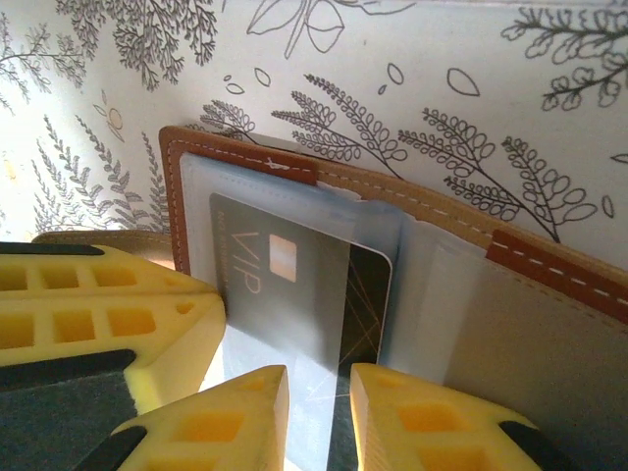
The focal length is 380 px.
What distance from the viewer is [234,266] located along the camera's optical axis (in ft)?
0.35

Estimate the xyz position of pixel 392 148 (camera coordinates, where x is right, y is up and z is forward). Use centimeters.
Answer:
(1.6, 1.8, 8.1)

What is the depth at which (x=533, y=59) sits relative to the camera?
62 mm

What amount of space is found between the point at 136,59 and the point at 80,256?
6.2cm

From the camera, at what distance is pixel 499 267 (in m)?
0.07

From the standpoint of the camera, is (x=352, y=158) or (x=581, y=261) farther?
(x=352, y=158)

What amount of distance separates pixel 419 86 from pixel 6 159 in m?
0.24

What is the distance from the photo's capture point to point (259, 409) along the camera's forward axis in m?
0.07

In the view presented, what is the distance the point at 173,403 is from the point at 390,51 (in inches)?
3.10

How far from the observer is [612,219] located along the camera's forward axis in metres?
0.06

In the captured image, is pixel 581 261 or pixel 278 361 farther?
pixel 278 361

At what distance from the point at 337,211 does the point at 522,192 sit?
0.04 m

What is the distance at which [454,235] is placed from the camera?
73mm

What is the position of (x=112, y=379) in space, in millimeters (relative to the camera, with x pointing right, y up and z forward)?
(-41, -29, 75)

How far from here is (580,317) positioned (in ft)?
0.21

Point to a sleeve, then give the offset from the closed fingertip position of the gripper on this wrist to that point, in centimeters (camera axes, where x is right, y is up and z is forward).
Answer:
(285, 275), offset (-0.9, 2.6, 0.2)

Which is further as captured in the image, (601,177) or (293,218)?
(293,218)

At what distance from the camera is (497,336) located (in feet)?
0.23
